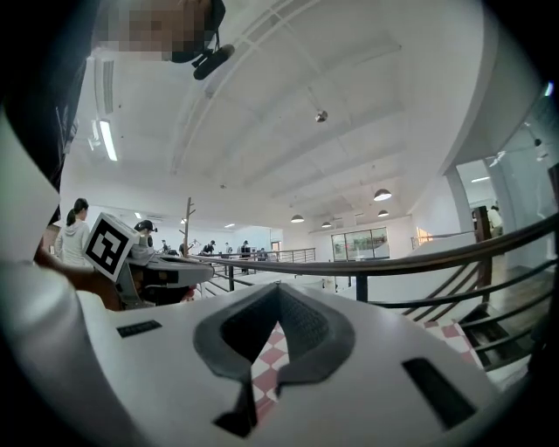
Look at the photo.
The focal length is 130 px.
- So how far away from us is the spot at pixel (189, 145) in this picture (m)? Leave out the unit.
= 2.41
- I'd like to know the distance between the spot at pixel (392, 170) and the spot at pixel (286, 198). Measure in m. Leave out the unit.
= 4.30
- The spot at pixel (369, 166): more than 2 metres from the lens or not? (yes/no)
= yes
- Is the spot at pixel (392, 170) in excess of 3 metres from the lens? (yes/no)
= yes
